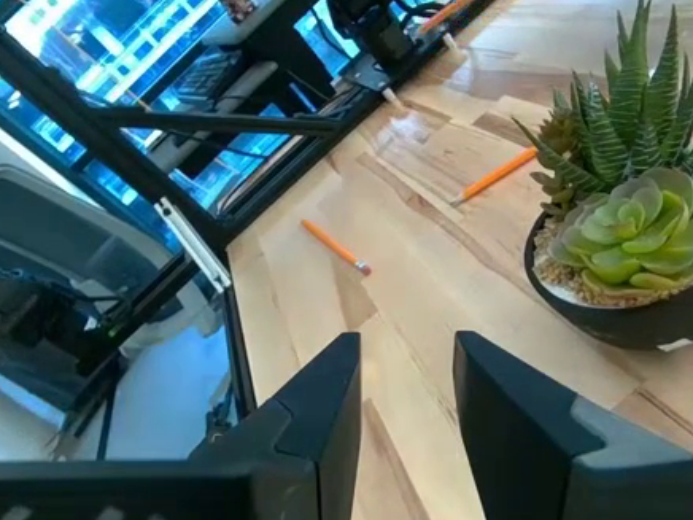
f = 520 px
The spot at (121, 371) lies at roughly 312.9 centimetres from the camera.
The estimated depth of the spot at (43, 72) from the camera is 60.0 centimetres.
The spot at (85, 97) has a depth from the camera of 62.7 centimetres.
The camera sees the spot at (633, 150) at a depth of 22.2 centimetres.
The spot at (402, 225) is at a depth of 47.7 centimetres.
The spot at (353, 83) appears at a camera distance of 77.4 centimetres.
